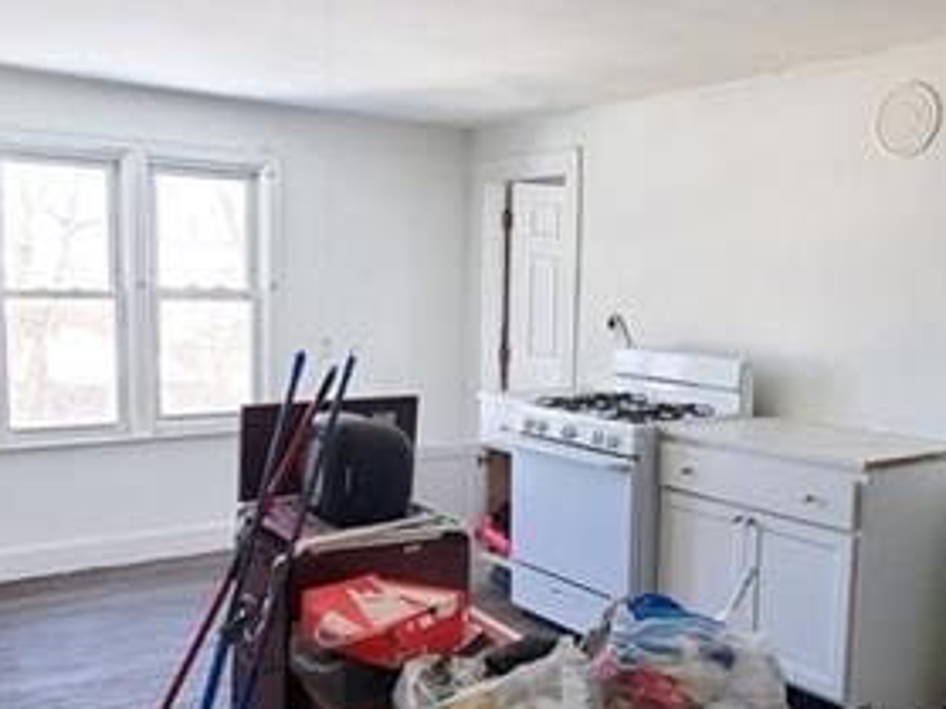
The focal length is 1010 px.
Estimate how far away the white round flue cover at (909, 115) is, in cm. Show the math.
Opposite edges: (909, 81), (909, 160)
Real size ≈ 28.0 cm
Size in pixels = 160 - 81 = 79 px
Depth = focal length · real size / size in pixels = 1010 · 28.0 / 79 = 358.0 cm
